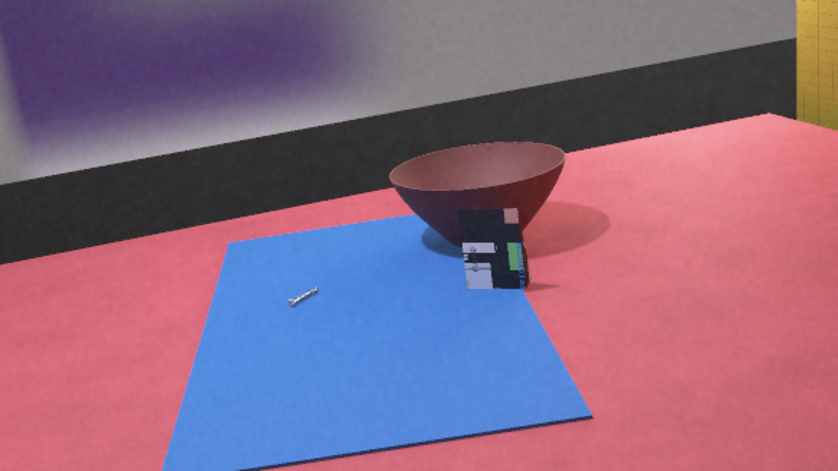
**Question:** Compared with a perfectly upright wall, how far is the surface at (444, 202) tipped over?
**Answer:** 26°

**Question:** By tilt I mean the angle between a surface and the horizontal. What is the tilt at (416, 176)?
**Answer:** 62°

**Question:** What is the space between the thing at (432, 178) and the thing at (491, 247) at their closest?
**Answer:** 0.05 m

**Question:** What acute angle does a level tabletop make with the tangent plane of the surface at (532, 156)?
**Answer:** 65°

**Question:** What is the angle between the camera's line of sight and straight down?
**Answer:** 72°

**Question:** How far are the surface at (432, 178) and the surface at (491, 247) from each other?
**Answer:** 0.19 m

